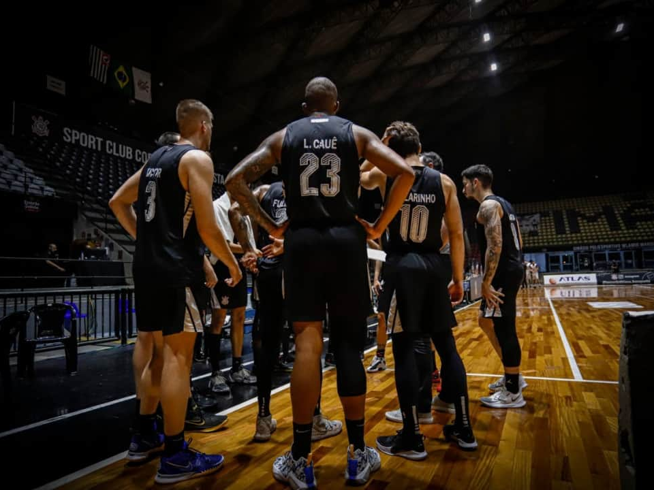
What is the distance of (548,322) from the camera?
7.37m

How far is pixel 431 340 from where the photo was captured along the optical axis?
2537mm

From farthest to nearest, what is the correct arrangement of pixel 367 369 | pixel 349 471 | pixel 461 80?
1. pixel 461 80
2. pixel 367 369
3. pixel 349 471

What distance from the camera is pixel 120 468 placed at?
1947mm

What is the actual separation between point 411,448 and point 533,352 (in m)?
3.50

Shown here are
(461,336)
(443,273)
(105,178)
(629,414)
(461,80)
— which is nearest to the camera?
(629,414)

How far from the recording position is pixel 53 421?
2.64m

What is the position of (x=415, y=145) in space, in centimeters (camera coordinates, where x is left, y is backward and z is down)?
(-52, -228, -58)

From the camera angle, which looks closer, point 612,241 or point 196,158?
point 196,158

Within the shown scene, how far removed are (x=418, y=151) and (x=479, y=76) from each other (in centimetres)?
1972

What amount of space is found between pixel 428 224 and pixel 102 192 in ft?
39.2

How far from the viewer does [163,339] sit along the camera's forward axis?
202cm

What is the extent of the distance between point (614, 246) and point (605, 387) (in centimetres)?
2653

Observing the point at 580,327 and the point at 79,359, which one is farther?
the point at 580,327

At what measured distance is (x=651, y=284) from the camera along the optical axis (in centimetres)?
1770

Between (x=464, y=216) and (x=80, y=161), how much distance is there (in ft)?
74.6

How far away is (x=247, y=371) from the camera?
12.5ft

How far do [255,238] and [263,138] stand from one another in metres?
14.5

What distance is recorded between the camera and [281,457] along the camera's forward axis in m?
1.84

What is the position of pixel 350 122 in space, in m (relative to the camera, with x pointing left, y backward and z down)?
(-0.11, -1.85, -0.58)

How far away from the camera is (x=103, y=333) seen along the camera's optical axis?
6.14m

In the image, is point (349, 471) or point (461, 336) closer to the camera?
point (349, 471)

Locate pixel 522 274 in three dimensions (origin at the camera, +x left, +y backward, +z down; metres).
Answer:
(-1.50, -3.00, 0.23)
